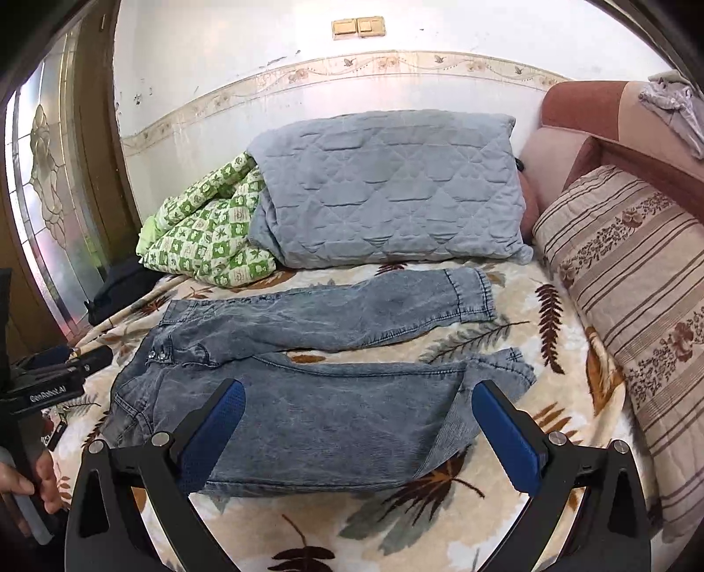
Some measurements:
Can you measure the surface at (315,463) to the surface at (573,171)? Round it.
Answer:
Roughly 84 cm.
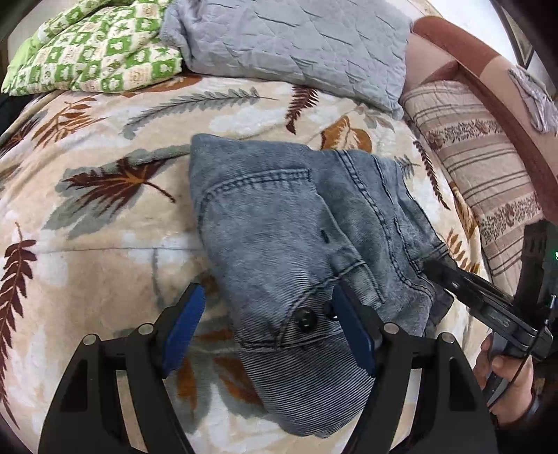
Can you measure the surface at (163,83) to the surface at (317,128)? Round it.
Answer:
Roughly 28 cm.
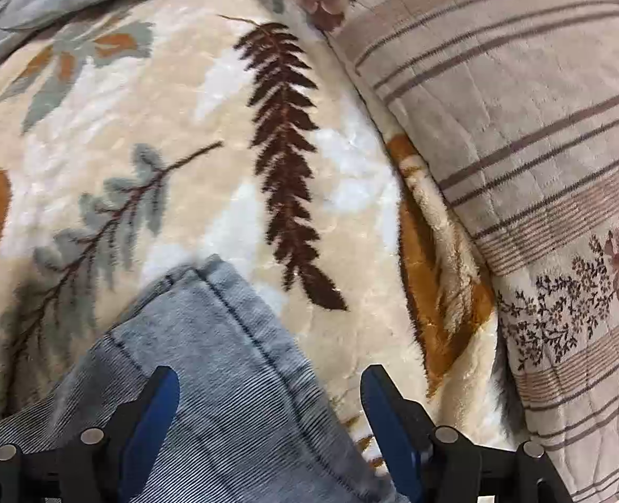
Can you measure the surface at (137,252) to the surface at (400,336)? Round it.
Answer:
Roughly 15 cm.
